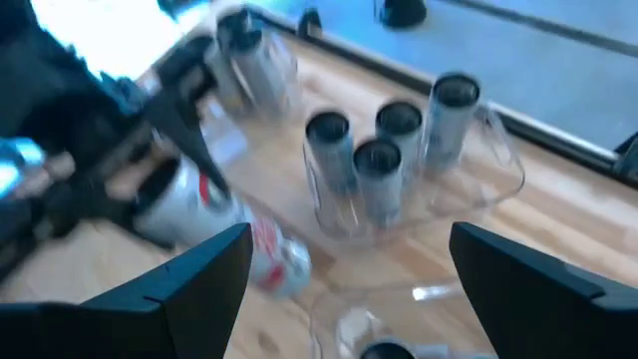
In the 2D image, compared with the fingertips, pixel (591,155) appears higher.
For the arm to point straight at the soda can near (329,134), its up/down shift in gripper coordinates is 0.029 m down.
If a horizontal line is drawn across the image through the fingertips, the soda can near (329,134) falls above it.
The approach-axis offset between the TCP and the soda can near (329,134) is 0.284 m.
